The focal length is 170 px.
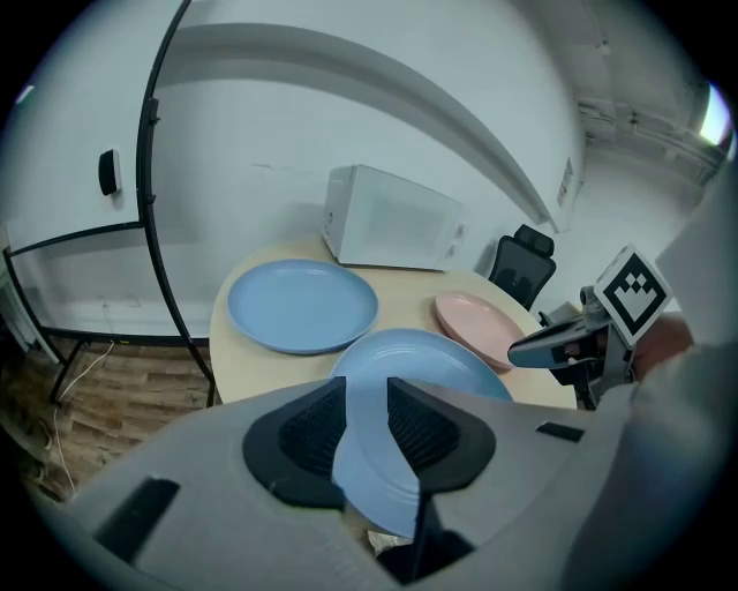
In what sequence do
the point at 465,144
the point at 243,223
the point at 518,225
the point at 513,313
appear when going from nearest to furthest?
the point at 513,313, the point at 243,223, the point at 465,144, the point at 518,225

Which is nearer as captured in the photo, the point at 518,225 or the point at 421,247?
the point at 421,247

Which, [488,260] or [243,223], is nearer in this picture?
[243,223]

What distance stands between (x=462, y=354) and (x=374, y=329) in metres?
0.149

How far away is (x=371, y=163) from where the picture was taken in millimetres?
668

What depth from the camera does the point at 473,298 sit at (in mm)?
437

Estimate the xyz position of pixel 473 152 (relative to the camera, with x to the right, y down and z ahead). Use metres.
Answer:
(0.640, -0.853, 0.794)

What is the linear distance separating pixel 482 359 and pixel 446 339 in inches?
3.01

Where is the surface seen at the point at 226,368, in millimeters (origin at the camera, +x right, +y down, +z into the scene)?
(-166, 90, 161)

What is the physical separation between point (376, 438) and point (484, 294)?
0.611 meters

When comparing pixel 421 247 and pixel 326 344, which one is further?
pixel 421 247

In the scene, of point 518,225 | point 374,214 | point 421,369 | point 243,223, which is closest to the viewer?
point 421,369

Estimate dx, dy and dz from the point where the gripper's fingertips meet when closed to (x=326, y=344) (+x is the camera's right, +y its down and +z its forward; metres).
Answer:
(-0.065, 0.018, 0.119)

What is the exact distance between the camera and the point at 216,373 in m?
0.151

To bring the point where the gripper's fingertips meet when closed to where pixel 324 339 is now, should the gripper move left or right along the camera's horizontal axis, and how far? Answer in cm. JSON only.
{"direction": "left", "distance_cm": 7.0}

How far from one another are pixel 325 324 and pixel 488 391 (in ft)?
0.863

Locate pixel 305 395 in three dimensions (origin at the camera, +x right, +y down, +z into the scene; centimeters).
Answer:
(-3.4, 5.5, 8.2)

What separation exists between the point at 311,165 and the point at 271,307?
0.634 m

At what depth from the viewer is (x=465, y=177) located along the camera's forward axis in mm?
873

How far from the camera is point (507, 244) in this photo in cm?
115.6

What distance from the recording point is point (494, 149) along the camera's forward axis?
29.53 inches

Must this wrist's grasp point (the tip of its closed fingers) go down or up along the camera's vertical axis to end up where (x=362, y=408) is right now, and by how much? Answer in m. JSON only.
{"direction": "down", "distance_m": 0.070}

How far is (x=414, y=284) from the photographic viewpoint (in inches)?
19.07

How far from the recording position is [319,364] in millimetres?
206

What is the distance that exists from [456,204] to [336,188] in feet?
1.190

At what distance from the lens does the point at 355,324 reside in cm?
27.3

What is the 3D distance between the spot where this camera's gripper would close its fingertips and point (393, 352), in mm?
134
